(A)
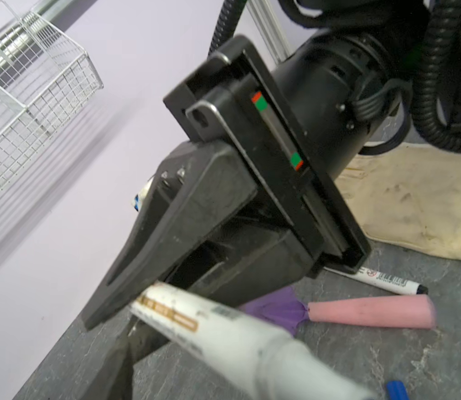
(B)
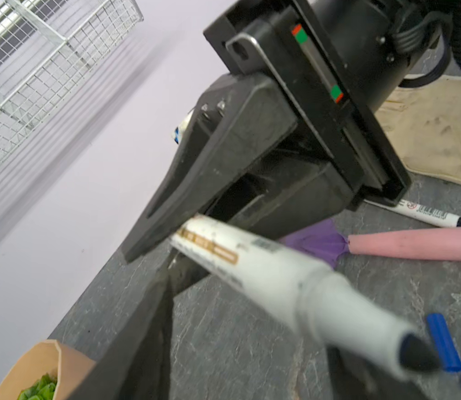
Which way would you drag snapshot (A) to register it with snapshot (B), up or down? up
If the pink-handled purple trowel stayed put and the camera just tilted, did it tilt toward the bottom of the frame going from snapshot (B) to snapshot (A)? no
